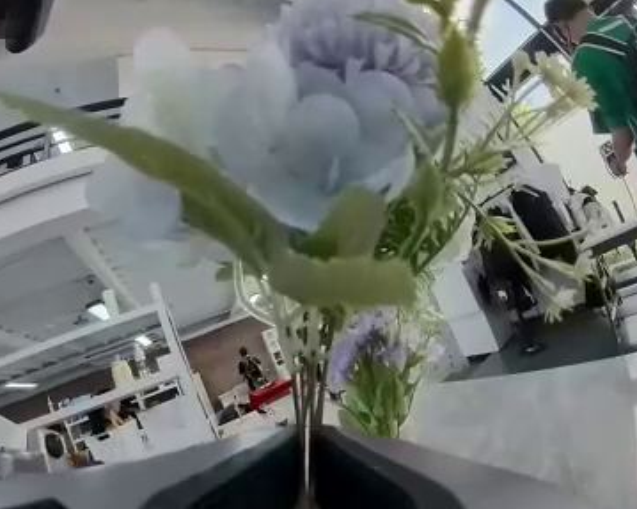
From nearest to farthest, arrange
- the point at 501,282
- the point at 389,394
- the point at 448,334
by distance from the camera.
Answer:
the point at 389,394
the point at 501,282
the point at 448,334

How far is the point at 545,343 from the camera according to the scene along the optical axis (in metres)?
2.039

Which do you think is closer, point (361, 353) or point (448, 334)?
point (361, 353)

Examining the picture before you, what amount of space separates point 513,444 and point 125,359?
1.940m

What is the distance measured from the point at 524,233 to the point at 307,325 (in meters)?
2.979

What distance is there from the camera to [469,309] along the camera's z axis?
9.208 ft

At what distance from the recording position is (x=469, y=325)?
2835 mm

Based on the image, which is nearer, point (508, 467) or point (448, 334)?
point (508, 467)

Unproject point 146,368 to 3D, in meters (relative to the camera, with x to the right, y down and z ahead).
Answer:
(-1.099, 0.693, 1.417)

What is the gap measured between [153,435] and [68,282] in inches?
98.22

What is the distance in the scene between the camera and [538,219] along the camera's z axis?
2.149 meters

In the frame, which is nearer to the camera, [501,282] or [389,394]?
[389,394]

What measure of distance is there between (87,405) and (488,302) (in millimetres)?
3701

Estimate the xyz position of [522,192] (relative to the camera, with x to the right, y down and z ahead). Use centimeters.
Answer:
(198.6, -66.4, 230.0)

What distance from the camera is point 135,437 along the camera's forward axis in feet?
4.090

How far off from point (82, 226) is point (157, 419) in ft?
4.987

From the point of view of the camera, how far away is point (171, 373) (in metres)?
1.440

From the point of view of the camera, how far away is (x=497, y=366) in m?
2.256

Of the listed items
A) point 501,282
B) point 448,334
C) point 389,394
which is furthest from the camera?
point 448,334

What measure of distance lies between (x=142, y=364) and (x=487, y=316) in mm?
3241

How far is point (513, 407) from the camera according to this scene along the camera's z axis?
0.418 m

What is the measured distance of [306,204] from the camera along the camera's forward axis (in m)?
0.096

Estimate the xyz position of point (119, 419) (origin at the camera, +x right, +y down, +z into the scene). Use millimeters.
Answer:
(-1222, 968, 1202)
